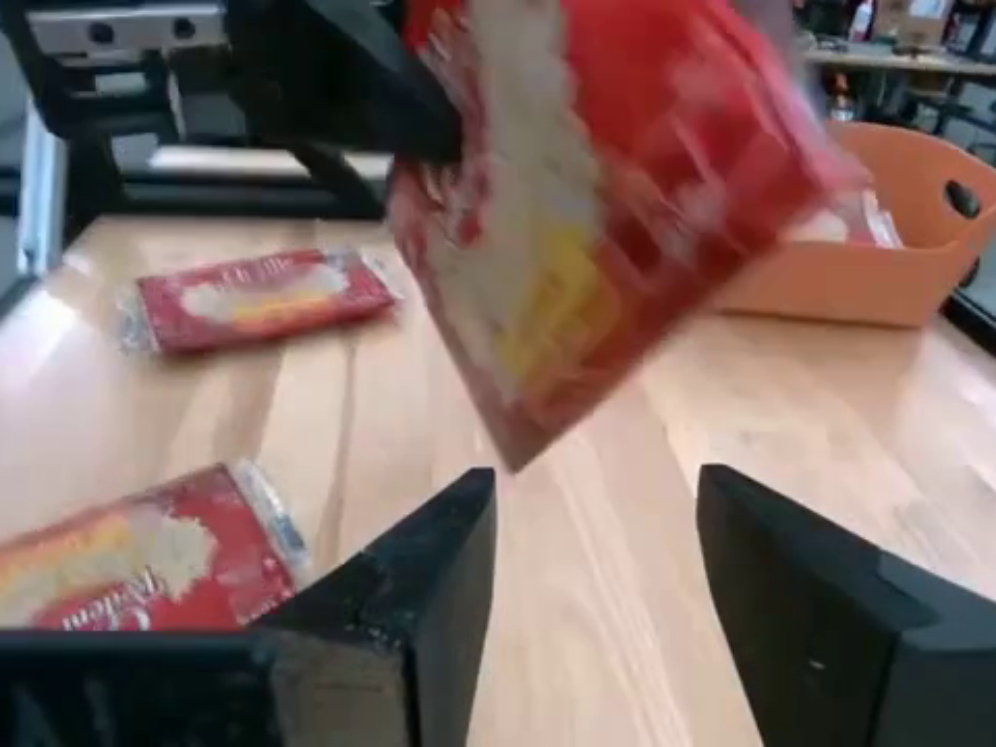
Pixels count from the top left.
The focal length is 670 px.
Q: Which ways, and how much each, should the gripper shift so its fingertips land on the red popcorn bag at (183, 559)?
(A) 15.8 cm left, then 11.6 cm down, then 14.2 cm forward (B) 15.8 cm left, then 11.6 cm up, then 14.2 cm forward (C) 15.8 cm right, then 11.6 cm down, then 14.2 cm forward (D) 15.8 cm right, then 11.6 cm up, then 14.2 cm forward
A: A
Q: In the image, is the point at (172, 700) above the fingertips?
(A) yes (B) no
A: B
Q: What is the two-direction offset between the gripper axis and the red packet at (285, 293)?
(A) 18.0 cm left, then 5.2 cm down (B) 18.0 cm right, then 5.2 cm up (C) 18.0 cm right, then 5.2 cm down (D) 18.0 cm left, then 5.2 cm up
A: A
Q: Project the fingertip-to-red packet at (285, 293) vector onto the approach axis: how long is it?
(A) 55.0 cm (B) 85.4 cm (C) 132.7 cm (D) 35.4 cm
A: D
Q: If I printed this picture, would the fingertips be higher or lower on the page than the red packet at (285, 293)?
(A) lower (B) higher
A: A
